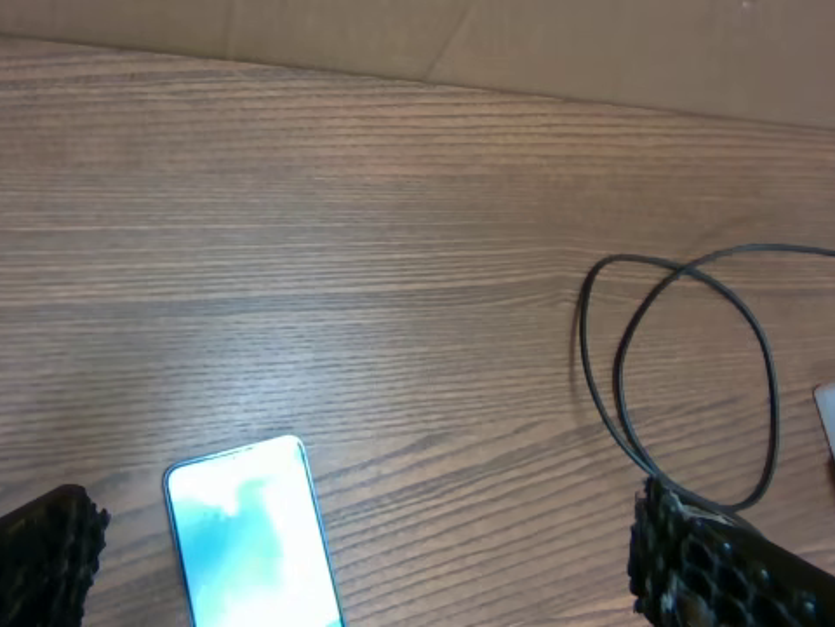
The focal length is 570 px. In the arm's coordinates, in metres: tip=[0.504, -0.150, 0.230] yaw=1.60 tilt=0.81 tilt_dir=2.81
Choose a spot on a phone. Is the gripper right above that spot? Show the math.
Phone: at (240, 495)
Spot straight below the gripper: (221, 489)
Error right in the image ≈ 0.010 m
Error up in the image ≈ -0.002 m
Image right, in the arm's axes = (cos(yaw), sin(yaw)) = (cos(1.60), sin(1.60)) = (-0.029, 1.000)
Image up, in the arm's axes = (-sin(yaw), cos(yaw)) = (-1.000, -0.029)
Move = error right · image right + error up · image up = 0.010 · (-0.029, 1.000) + (-0.002) · (-1.000, -0.029) = (0.002, 0.010) m
Goal = tip + move = (0.504, -0.150) + (0.002, 0.010) = (0.506, -0.140) m
Distance to move = √(0.002² + 0.010²) = 0.010 m
Lined up (within 0.02 m)? 0.010 < 0.02, so yes
